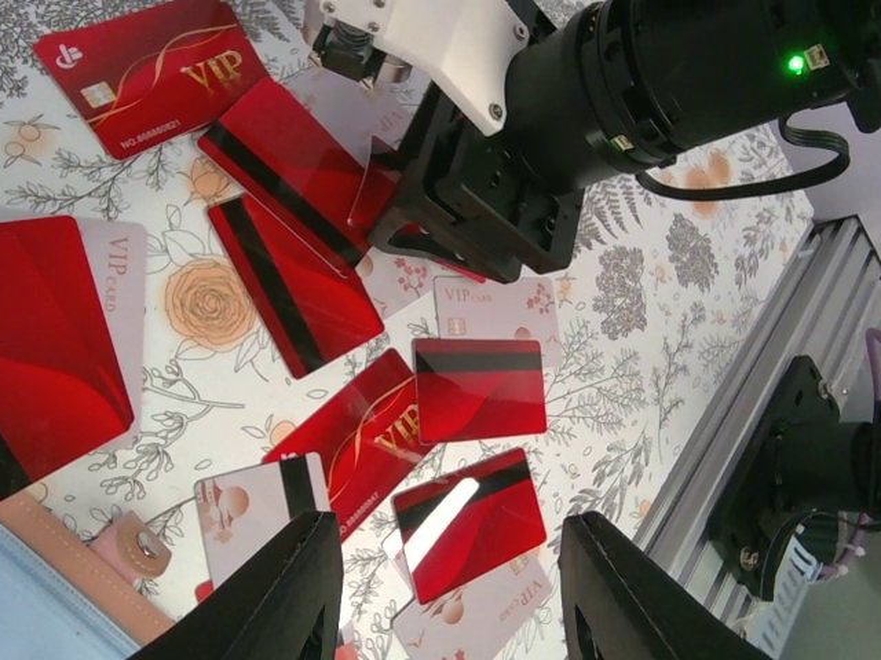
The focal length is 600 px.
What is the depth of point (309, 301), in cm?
27.9
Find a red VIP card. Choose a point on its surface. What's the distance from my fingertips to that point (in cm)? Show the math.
Where the fingertips would meet: at (454, 543), depth ≈ 9.5 cm
Red VIP card: at (150, 69), depth ≈ 25.6 cm
Forward = object depth − fingertip depth = 25.6 − 9.5 = 16.1 cm
Right of the fingertips ≈ -12.9 cm
Down from the fingertips ≈ -14.7 cm
Straight-line distance = √(forward² + right² + down²) = √(16.1² + (-12.9)² + (-14.7)²) = 25.3 cm
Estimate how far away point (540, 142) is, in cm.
21.2
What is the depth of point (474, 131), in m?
0.214
